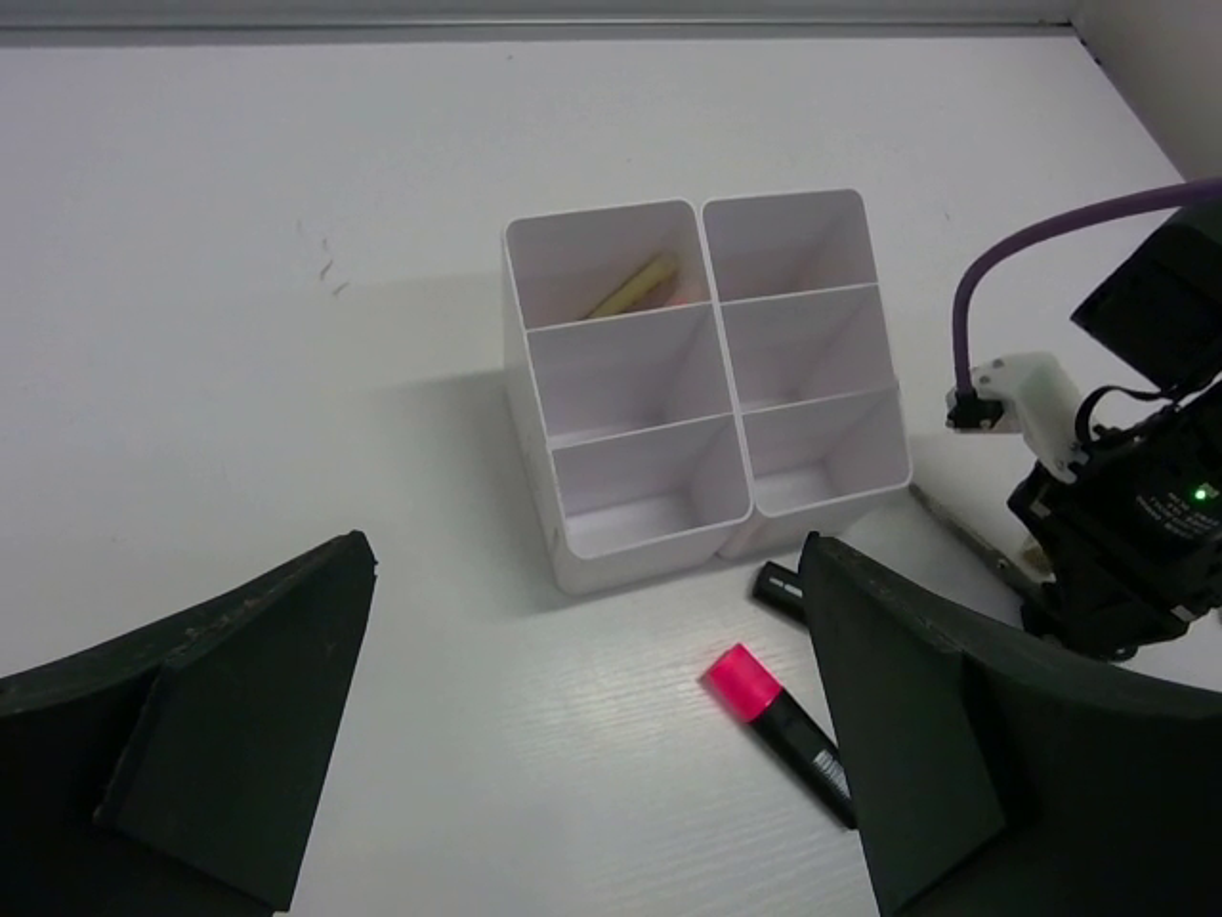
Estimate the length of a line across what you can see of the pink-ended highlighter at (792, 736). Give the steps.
Real size ≈ 2.5 cm
Opposite edges: (775, 755), (810, 719)
Size in the image = √((810 − 775)² + (755 − 719)²) = 50 px
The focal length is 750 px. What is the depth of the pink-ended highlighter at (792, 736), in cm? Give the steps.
Distance = focal length × real size ÷ size in the image = 750 × 2.5 ÷ 50 = 37.5 cm
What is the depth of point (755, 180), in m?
0.572
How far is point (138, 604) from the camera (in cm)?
36.4
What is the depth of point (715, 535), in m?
0.371
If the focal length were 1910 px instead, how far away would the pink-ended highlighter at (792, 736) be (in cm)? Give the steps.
Distance = focal length × real size ÷ size in the image = 1910 × 2.5 ÷ 50 = 95.5 cm
